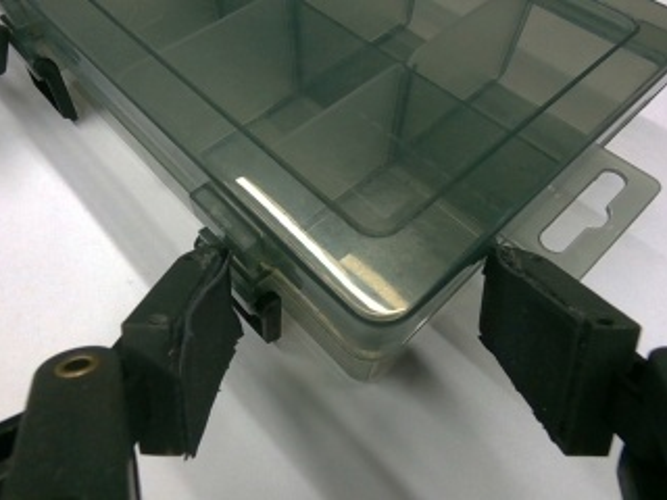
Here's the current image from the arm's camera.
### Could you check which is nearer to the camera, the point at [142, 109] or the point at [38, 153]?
The point at [142, 109].

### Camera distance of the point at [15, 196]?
151 millimeters.

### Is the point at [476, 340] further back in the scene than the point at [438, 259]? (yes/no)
Yes.

